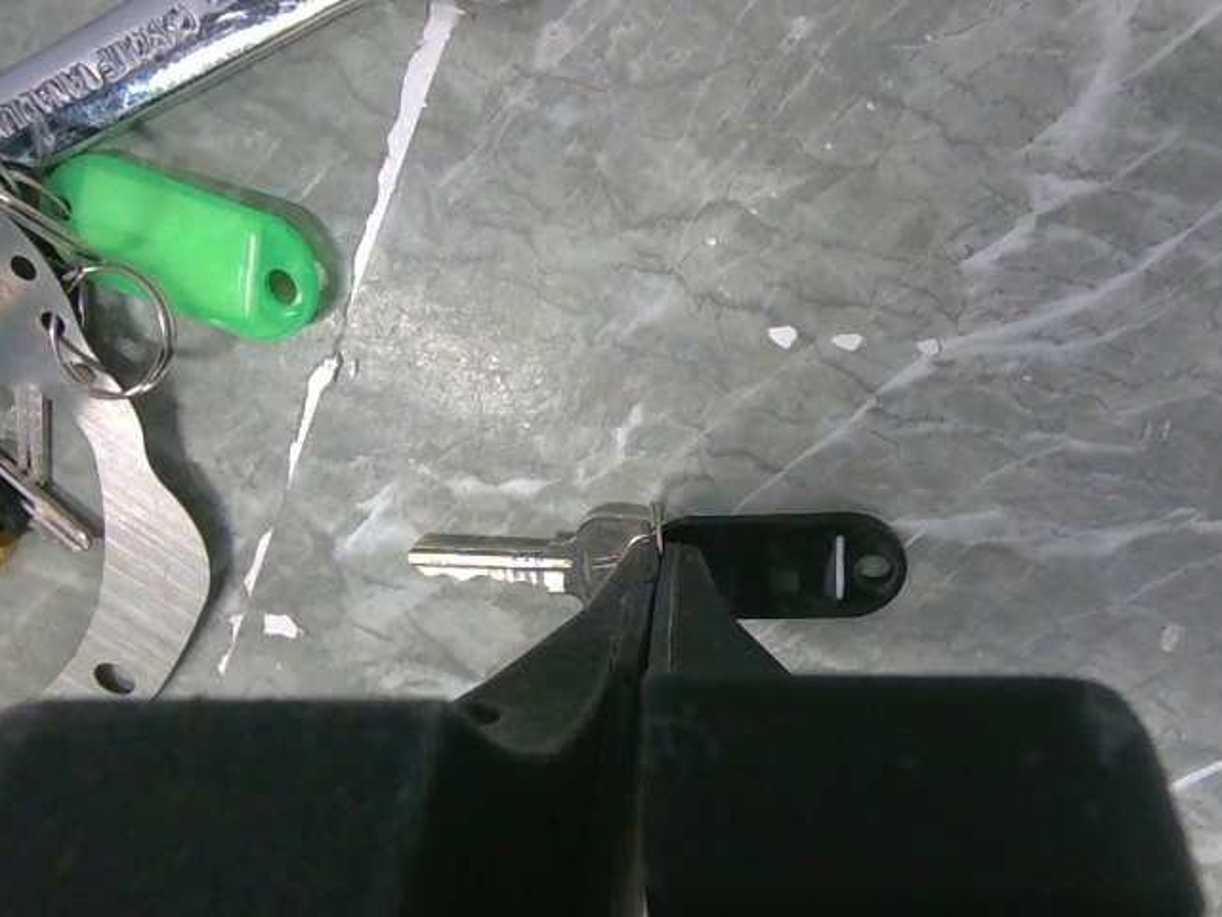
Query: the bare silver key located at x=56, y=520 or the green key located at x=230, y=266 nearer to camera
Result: The green key
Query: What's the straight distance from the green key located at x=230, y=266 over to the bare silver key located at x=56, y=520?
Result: ~7.4cm
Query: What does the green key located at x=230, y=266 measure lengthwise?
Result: ~4.5cm
